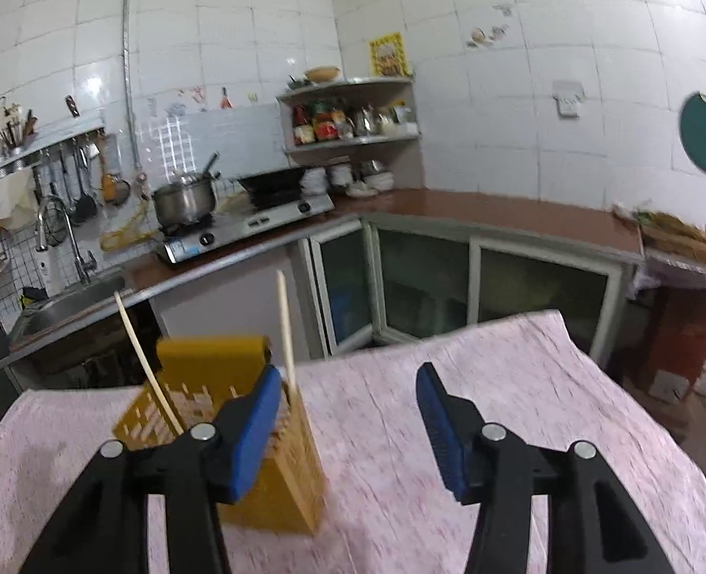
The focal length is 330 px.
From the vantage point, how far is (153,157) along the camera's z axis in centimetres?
120.5

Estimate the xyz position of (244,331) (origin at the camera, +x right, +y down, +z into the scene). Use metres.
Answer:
(-0.419, 0.171, 1.196)

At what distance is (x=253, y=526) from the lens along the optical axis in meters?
0.228

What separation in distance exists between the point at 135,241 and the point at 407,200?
1294 mm

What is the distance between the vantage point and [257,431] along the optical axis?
0.280ft

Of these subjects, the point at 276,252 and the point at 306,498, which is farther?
the point at 276,252

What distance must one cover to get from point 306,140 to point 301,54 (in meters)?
0.603

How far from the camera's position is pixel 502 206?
1.222 meters

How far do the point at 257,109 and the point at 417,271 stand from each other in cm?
119.9

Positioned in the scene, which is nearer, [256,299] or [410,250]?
[256,299]

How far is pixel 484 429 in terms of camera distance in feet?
0.226

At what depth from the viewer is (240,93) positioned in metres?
1.415

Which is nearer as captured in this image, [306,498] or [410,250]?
[306,498]

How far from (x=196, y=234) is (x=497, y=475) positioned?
43.88 inches

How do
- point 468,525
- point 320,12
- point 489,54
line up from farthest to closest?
1. point 320,12
2. point 489,54
3. point 468,525

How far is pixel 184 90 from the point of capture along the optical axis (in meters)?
1.206

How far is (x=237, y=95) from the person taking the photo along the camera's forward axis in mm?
1406

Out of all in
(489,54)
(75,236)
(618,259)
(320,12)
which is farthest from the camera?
(320,12)

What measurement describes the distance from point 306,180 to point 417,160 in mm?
675

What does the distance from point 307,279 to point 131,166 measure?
966mm

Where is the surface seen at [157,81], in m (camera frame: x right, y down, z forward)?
(-0.918, -0.967, 1.094)

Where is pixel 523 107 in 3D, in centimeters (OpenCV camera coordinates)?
(79.0, -82.3, 117.6)

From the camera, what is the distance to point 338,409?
0.379 m
